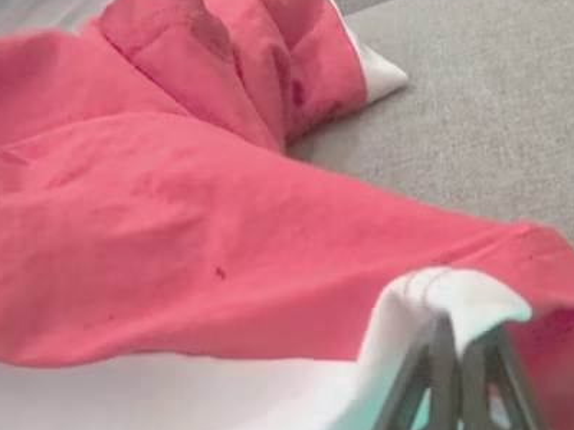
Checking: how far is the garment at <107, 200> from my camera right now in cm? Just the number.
18.6
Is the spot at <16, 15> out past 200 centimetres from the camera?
Yes
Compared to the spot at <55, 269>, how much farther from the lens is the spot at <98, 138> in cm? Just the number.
2.7
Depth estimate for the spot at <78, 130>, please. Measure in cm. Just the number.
21.5
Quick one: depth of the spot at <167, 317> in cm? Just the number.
16.3
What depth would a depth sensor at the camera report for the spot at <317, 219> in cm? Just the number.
15.8
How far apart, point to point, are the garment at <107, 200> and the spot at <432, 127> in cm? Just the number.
10.8
